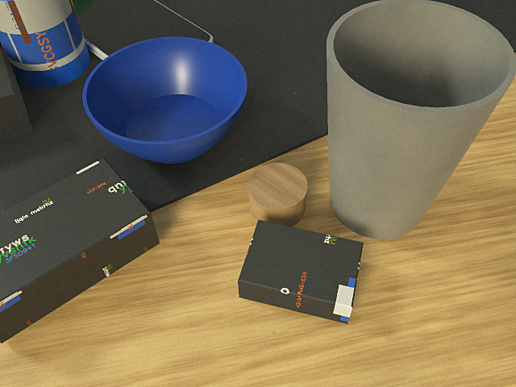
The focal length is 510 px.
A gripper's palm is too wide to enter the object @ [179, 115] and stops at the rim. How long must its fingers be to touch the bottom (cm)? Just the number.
3
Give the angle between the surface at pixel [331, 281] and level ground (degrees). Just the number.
0
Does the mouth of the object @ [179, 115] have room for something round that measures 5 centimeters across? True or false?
True.
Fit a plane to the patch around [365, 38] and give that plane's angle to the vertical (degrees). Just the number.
7
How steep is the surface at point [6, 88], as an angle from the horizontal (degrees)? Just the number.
0
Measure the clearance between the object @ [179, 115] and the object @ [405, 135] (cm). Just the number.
5
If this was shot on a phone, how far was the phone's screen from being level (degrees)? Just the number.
38
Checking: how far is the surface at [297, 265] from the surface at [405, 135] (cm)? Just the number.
9
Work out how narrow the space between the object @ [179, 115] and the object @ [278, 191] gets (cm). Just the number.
3
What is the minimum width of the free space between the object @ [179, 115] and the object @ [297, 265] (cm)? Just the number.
5
